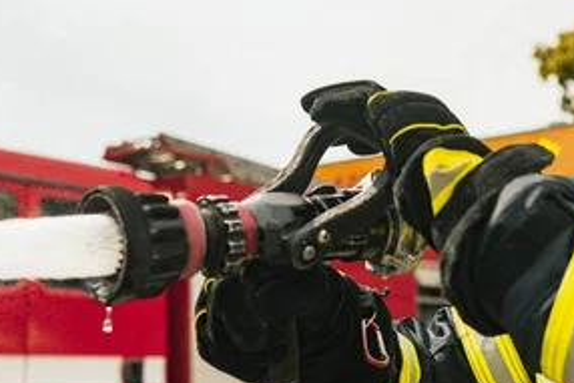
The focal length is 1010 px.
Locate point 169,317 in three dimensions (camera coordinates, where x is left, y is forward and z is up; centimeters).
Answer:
(82, 719, -89)

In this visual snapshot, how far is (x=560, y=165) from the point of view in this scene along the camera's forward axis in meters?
14.7

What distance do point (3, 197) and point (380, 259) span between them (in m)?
4.84

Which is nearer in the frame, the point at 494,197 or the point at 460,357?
the point at 494,197

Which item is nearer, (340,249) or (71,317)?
(340,249)

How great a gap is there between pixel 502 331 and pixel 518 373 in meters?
0.67

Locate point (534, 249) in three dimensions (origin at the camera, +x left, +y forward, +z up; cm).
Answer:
(-29, 118, -7)

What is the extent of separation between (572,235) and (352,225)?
1.45 feet

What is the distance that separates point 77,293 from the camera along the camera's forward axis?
644 centimetres

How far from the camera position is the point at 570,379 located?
1.14 m

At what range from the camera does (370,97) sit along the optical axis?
1591 millimetres

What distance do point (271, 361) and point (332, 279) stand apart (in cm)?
18

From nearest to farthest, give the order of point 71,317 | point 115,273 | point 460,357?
point 115,273
point 460,357
point 71,317

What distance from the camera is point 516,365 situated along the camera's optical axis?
192 cm

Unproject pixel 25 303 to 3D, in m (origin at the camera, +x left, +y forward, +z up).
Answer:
(1.53, 6.13, -0.67)

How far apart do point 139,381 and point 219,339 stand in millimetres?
5307

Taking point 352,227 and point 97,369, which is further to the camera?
point 97,369

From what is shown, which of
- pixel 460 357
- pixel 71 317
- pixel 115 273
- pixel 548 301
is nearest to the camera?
pixel 548 301

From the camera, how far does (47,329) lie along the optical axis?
20.5 ft

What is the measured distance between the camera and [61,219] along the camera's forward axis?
151 centimetres

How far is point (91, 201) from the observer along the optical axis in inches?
59.6

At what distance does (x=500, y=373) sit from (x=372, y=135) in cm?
60

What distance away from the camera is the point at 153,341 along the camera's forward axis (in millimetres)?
6970
